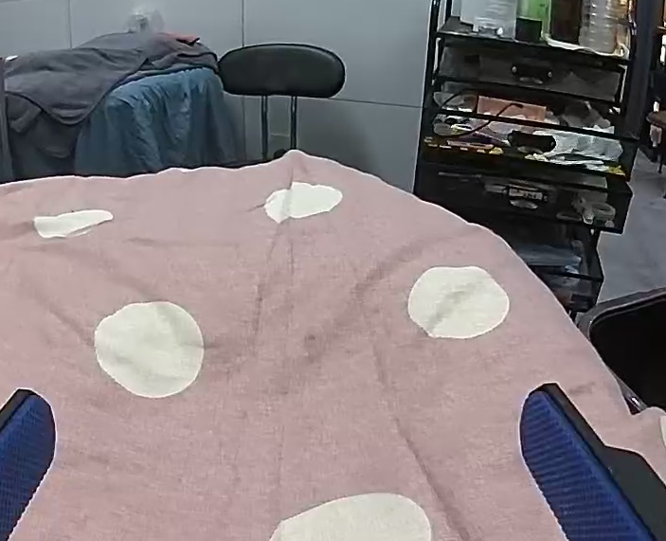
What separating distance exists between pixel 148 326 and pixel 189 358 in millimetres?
36

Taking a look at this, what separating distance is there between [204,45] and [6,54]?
789mm

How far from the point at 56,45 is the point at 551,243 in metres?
1.57

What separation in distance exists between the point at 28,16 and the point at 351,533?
76.05 inches

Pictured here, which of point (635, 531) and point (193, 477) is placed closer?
point (635, 531)

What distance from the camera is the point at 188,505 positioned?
24.9cm

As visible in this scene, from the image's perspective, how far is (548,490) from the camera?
0.10 m

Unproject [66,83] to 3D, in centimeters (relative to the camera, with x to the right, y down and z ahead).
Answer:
(-48.5, -33.8, 94.7)

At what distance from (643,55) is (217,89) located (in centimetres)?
374.7

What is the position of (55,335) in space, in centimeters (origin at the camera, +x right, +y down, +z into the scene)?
(-17.4, 4.4, 33.7)

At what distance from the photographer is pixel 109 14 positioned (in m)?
1.52

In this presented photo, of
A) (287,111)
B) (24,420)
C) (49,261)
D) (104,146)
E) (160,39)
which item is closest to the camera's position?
(24,420)

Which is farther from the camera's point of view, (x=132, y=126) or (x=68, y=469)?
(x=132, y=126)

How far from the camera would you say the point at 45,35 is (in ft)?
5.26

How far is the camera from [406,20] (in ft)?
4.42

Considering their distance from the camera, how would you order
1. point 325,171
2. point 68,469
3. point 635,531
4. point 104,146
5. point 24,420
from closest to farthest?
1. point 635,531
2. point 24,420
3. point 68,469
4. point 325,171
5. point 104,146

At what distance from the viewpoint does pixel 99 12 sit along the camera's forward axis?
1.53m

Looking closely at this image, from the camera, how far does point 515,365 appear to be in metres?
0.31

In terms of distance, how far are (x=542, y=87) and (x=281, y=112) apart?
775 mm

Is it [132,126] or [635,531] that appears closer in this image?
[635,531]

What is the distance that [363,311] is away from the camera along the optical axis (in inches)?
14.47

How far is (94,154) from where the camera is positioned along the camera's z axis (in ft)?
3.24

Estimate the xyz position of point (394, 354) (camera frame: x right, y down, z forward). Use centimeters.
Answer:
(3.6, 5.0, 33.9)
